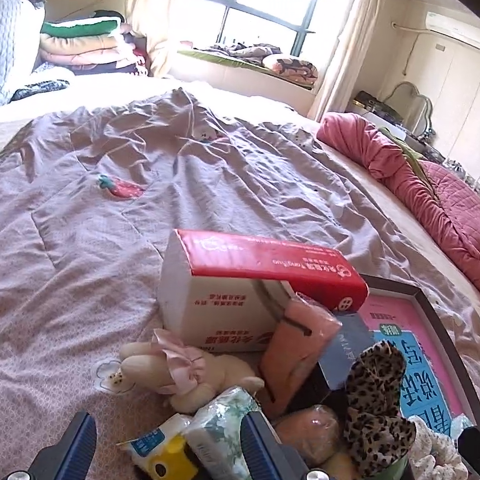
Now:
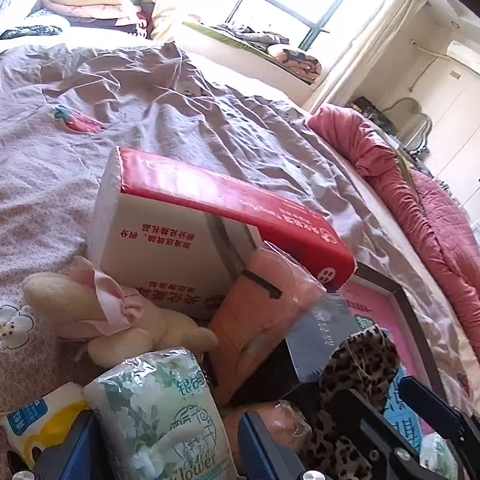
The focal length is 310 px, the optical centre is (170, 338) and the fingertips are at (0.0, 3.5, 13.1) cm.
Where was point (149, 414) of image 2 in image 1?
[235, 437]
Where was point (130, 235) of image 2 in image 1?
[201, 303]
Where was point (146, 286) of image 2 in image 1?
[214, 335]
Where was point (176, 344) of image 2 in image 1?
[232, 385]
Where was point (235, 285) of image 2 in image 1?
[278, 327]
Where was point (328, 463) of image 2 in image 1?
[357, 444]
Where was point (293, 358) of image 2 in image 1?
[325, 374]
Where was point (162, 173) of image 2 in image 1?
[215, 251]
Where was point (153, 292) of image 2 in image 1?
[219, 338]
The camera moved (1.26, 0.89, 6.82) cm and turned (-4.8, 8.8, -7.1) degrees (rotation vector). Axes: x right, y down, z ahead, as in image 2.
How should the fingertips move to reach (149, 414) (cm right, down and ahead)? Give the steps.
Match in image 1: (235, 437)
Lens distortion: too large to triangulate
Estimated depth ≈ 11.0 cm
Right of the camera = (x - centre x) · depth / focal length = (149 - 170) · 11.0 / 310 = -0.7 cm
Down from the camera = (y - centre y) · depth / focal length = (414 - 338) · 11.0 / 310 = 2.7 cm
From the fingertips = (right, down, depth) - fingertips = (-0.7, 2.7, 11.0) - (0.0, 3.5, 13.1) = (-0.7, -0.8, -2.1) cm
Between the fingers? maybe
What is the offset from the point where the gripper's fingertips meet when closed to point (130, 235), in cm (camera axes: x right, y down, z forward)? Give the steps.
Match in image 1: (201, 303)
Lens distortion: too large to triangulate
Estimated depth ≈ 14.7 cm
Right of the camera ≈ -2.0 cm
Down from the camera ≈ -5.1 cm
From the fingertips = (right, down, depth) - fingertips = (-2.0, -5.1, 14.7) - (0.0, 3.5, 13.1) = (-2.0, -8.6, 1.6) cm
Between the fingers? no
